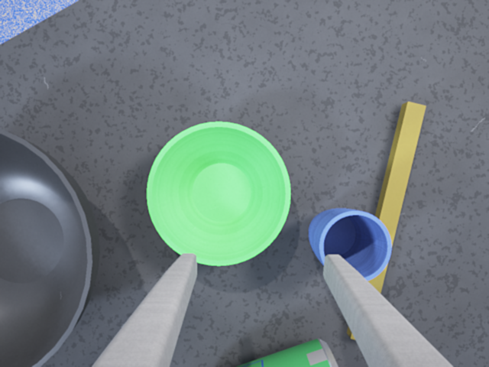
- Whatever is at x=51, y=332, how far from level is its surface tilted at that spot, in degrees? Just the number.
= 59
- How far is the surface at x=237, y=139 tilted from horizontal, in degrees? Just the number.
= 48
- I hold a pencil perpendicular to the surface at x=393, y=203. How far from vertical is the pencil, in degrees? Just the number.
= 0
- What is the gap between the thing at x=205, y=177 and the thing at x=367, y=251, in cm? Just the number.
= 2.1
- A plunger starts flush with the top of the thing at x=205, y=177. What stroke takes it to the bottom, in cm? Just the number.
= 2.6
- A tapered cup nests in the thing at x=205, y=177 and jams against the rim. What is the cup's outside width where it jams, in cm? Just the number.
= 9.4
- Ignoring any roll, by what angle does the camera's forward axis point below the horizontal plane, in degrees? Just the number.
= 90
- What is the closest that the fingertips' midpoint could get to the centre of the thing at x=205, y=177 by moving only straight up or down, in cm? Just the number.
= 4.4
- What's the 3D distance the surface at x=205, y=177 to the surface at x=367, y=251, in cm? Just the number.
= 13.2
